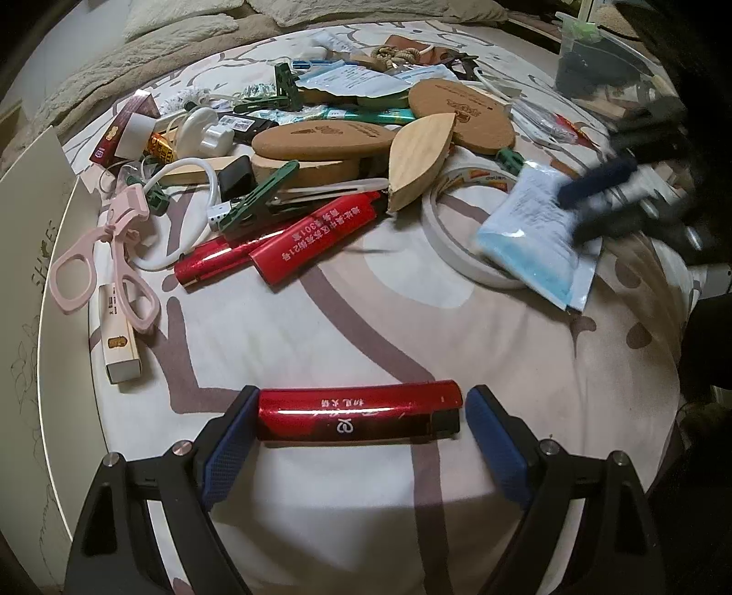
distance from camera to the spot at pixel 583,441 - 9 centimetres
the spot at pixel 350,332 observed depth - 12 centimetres
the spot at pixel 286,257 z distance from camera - 13 centimetres
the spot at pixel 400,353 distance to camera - 12 centimetres
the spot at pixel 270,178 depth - 12 centimetres
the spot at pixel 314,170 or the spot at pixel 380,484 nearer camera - the spot at pixel 380,484
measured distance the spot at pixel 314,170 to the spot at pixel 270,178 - 2 centimetres
